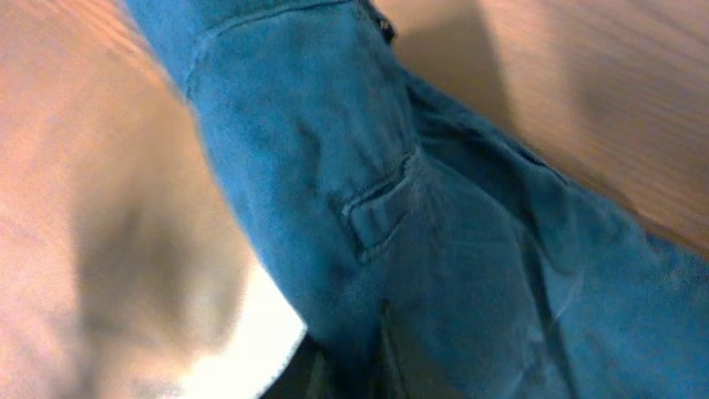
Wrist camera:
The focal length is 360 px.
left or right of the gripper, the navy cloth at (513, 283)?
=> In this image, the navy cloth at (513, 283) sits on the gripper's right.
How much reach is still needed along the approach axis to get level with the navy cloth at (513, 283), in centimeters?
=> Along the tool axis, the navy cloth at (513, 283) sits beyond the tool tip by 14.4 centimeters.
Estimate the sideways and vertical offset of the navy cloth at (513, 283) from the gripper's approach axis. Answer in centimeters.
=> In the end effector's frame, pointing the fingers straight at the navy cloth at (513, 283) calls for a shift of 11.9 centimeters right and 9.6 centimeters down.
